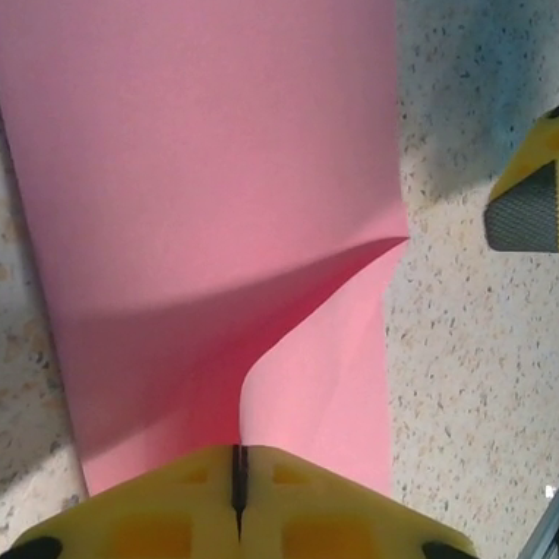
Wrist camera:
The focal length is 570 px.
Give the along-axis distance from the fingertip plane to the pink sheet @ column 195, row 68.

Around 47 mm forward.

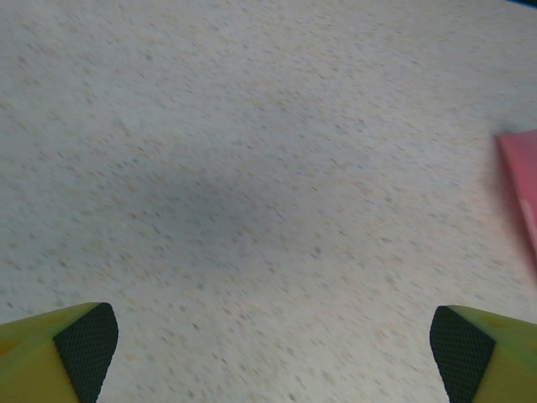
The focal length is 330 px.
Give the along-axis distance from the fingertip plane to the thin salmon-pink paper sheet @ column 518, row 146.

Around 255 mm forward.

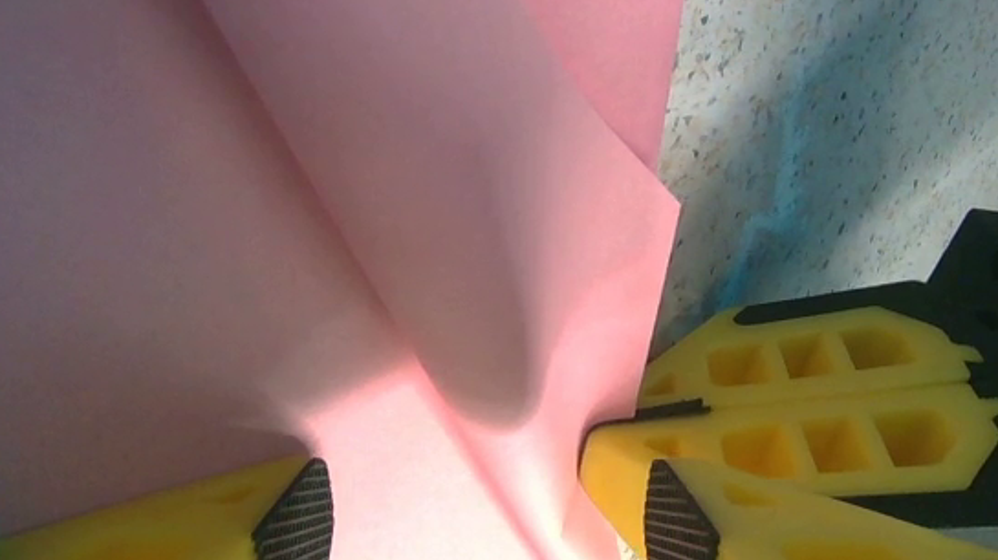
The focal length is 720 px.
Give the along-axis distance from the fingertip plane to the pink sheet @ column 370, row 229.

Around 6 mm forward.

